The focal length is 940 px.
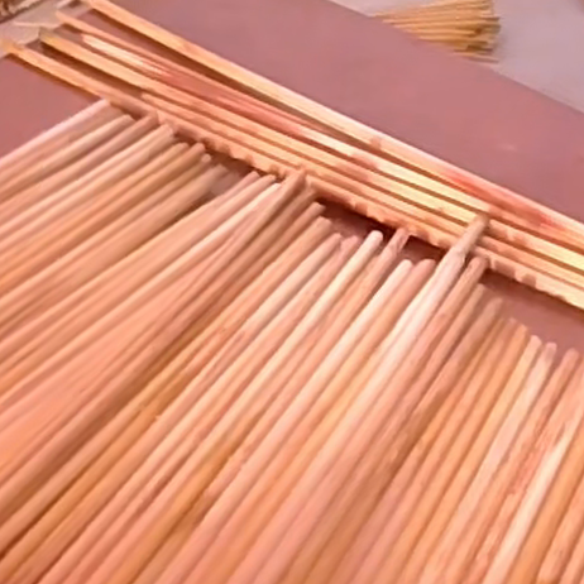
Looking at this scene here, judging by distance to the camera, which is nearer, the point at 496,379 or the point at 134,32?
the point at 496,379

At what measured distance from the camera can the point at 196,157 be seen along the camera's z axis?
1.953 feet

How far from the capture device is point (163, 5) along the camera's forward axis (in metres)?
0.73

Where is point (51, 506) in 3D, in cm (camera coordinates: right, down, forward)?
(-11.0, 9.8, 44.3)

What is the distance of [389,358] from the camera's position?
481 millimetres

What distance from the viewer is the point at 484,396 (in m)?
0.47

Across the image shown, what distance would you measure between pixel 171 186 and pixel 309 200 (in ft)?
0.30

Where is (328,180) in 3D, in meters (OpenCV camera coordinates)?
(0.023, -0.070, 0.584)

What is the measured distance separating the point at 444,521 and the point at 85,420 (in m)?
0.18

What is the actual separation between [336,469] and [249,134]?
10.30 inches

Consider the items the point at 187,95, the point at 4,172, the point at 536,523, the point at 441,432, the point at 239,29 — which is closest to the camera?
the point at 536,523

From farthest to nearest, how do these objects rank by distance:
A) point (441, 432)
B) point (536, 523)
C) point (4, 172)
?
1. point (4, 172)
2. point (441, 432)
3. point (536, 523)

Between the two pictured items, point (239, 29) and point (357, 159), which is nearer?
point (357, 159)

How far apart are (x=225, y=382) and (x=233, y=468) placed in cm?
5.0

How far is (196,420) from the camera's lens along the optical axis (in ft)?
1.54

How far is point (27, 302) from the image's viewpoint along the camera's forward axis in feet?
1.71

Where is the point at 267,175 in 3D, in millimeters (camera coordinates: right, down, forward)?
(-15, -73, 585)

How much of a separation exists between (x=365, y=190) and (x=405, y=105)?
12.3 cm

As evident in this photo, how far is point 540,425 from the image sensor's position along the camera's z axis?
1.471 feet

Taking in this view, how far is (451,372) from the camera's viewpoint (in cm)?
47.5

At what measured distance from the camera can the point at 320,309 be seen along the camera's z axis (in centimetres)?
50.8

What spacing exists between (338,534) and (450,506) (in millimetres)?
52
